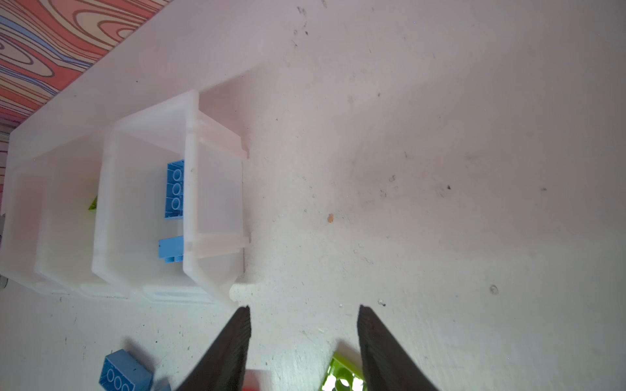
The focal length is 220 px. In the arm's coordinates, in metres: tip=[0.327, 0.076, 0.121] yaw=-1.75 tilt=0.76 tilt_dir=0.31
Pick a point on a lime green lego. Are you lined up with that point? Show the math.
Lime green lego: pixel (344, 378)
Spot straight below the gripper: (348, 278)
Gap right in the image: about -0.005 m
Gap up in the image: about -0.072 m
Image right, in the arm's axes = (cos(yaw), sin(yaw)) = (cos(-1.75), sin(-1.75)) = (-0.178, -0.984)
Image up, in the arm's axes = (-sin(yaw), cos(yaw)) = (0.984, -0.178)
Move = gap right * image right + gap up * image up = -0.005 * (-0.178, -0.984) + (-0.072) * (0.984, -0.178) = (-0.070, 0.018) m
Target = tip + move = (0.327, 0.076) + (-0.070, 0.018) = (0.257, 0.094) m
Distance to move = sqrt((-0.070)^2 + 0.018^2) = 0.072 m
Lined up (within 0.02 m)? 0.072 >= 0.02, so no
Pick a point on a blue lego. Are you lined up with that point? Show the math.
Blue lego: pixel (125, 375)
Spot straight below the gripper: (348, 278)
Gap right in the image: about -0.261 m
Gap up in the image: about -0.115 m
Image right, in the arm's axes = (cos(yaw), sin(yaw)) = (cos(-1.75), sin(-1.75)) = (-0.178, -0.984)
Image up, in the arm's axes = (-sin(yaw), cos(yaw)) = (0.984, -0.178)
Move = gap right * image right + gap up * image up = -0.261 * (-0.178, -0.984) + (-0.115) * (0.984, -0.178) = (-0.067, 0.277) m
Target = tip + move = (0.327, 0.076) + (-0.067, 0.277) = (0.260, 0.353) m
Distance to move = sqrt((-0.067)^2 + 0.277^2) = 0.285 m
Lined up (within 0.02 m)? 0.285 >= 0.02, so no
